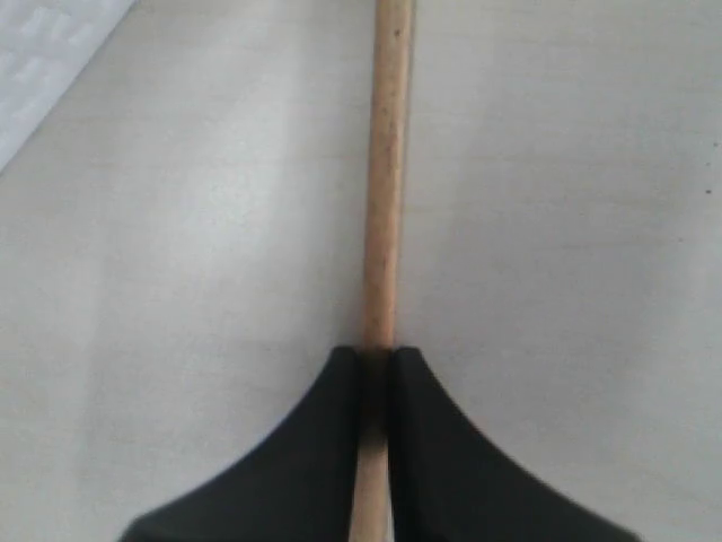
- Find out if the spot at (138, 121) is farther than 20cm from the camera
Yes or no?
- No
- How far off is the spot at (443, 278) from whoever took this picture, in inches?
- 4.4in
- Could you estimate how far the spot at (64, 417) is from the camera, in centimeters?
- 12.0cm
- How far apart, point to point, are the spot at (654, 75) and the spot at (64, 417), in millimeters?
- 137mm
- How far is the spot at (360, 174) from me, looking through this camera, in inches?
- 4.3in
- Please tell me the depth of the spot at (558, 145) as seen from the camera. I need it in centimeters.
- 10.7cm
